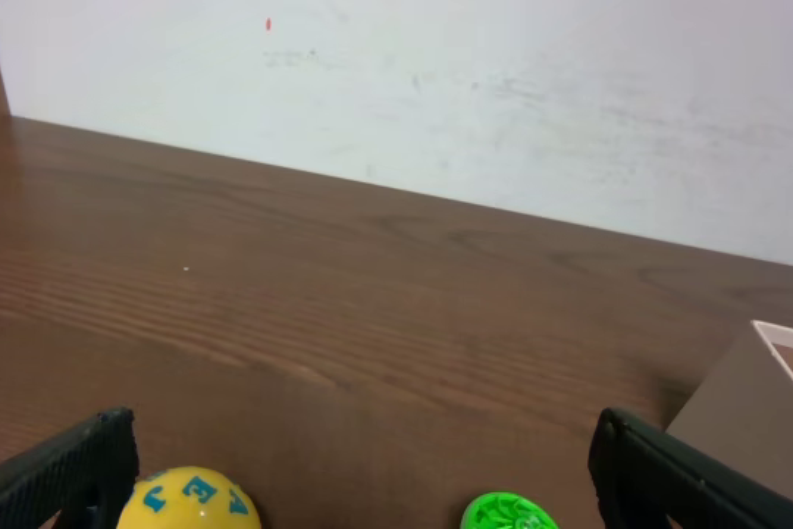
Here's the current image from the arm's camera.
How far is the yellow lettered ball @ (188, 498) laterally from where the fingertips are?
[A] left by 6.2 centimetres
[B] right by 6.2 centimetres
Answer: [A]
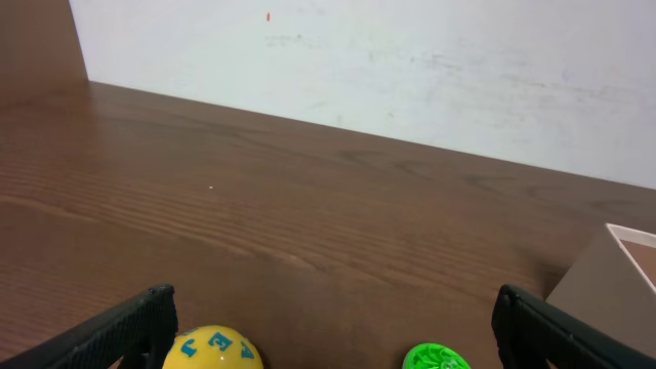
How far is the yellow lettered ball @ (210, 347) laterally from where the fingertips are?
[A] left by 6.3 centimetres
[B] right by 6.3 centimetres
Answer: [A]
